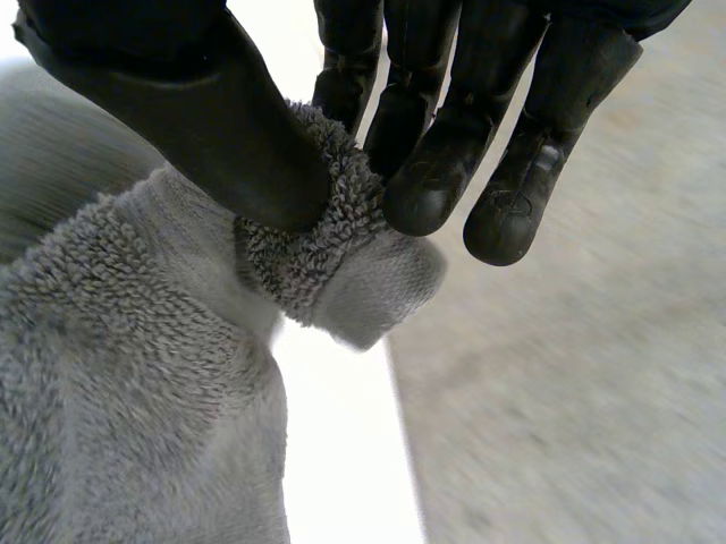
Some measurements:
Please report the distance between the lens and the spot at pixel (580,363). I need it in millimetres. Just the number.
554

How much farther from the camera is the spot at pixel (446,282) than the spot at pixel (359,524) (millimetres)? Just the number.
252

distance camera the spot at pixel (607,423)
I need it in millimetres. Just the number.
525

Checking: how far is the spot at pixel (666,373) from my camera right now (millimetres)? Just the number.
517

Is the spot at pixel (643,435) more distant from the camera than 1000 mm?
no

i need the depth for the spot at pixel (558,405)
I need it in millimetres. Just the number.
550

Can you estimate how far the spot at pixel (558,405) is from the spot at pixel (643,435) (millimetres)? Just the number.
93

How far would I have to move to get from the spot at pixel (607,423) to the spot at pixel (666,373) in a straight line (millimetres)? Just the number.
89

